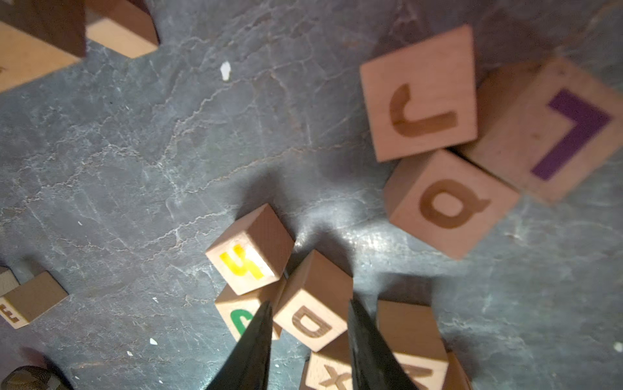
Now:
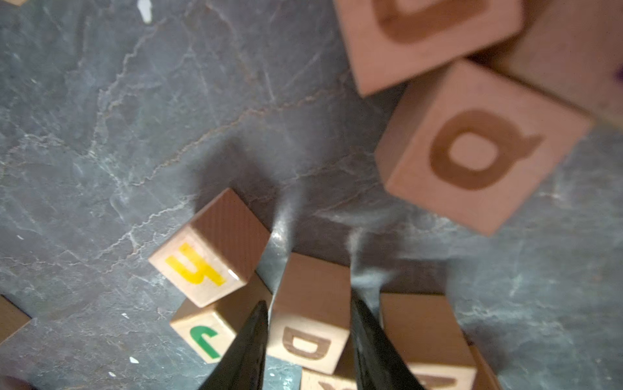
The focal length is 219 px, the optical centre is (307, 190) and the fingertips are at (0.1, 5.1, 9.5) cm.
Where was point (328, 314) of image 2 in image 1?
[332, 302]
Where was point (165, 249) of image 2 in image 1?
[221, 246]
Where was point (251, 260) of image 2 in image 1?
[282, 262]
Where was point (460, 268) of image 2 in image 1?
[443, 285]
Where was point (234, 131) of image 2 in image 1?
[277, 162]
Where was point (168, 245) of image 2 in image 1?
[224, 243]
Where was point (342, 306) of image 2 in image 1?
[343, 300]
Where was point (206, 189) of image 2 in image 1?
[247, 202]
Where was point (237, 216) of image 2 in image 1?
[274, 226]
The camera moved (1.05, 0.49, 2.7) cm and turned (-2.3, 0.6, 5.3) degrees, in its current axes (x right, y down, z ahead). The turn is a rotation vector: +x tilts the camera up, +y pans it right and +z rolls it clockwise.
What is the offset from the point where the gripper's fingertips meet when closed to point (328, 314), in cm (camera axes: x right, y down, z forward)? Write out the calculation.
Match in image 1: (332, 302)
Lens distortion: small, but non-square pixels can throw off triangulation
Estimated depth: about 8.3 cm
Right of the camera: about 0.8 cm
Down from the camera: about 4.4 cm
From the fingertips = (right, down, depth) - fingertips = (0.8, 4.4, 8.3) - (0.1, 5.1, 9.5) = (0.7, -0.7, -1.2) cm
Would the fingertips close on that exact spot? maybe
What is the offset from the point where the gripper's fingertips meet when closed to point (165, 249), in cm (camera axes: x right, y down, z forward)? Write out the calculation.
Match in image 1: (221, 246)
Lens distortion: small
With the camera's turn undone = (221, 246) rotated by (2.3, -0.6, -5.3) degrees = (224, 245)
Shift in x = 224 - 165 = 59 px
Pixels from centre = 224 - 307 = -83 px
Depth = (focal length * move right - pixels from centre * move ahead) / shift = (219 * 1.05 - (-83) * 2.7) / 59 = (229.95 - (-224.1)) / 59 = 454.05 / 59 = 7.7 cm
Right of the camera: about -5.0 cm
Down from the camera: about 1.9 cm
From the fingertips = (right, down, depth) - fingertips = (-5.0, 1.9, 7.7) - (0.1, 5.1, 9.5) = (-5.1, -3.2, -1.8) cm
Would the fingertips close on that exact spot? no
